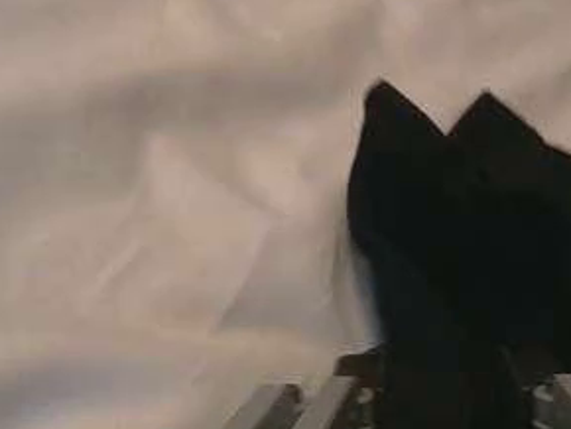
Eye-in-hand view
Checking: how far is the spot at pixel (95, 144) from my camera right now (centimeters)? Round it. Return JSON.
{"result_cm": 24}
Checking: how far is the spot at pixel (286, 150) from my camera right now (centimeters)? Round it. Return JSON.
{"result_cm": 27}
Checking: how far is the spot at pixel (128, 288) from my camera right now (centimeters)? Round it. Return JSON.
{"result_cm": 20}
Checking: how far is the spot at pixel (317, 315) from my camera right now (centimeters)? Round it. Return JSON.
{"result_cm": 21}
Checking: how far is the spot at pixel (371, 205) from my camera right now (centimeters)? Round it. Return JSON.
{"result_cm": 24}
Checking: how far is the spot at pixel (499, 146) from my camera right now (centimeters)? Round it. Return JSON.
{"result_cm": 32}
